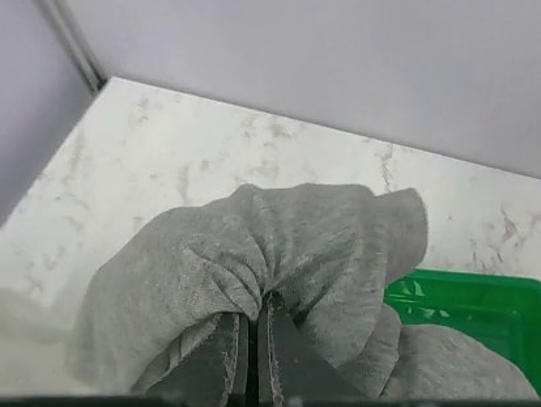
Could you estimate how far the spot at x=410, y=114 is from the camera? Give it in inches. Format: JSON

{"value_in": 26.0}

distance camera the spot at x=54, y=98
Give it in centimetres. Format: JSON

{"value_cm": 83.6}

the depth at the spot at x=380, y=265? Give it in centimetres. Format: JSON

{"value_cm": 14.1}

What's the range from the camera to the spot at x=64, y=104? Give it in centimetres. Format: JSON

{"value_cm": 85.9}

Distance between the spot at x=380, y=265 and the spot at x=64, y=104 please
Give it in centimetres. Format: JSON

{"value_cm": 83.1}

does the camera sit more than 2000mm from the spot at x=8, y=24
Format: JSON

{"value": false}

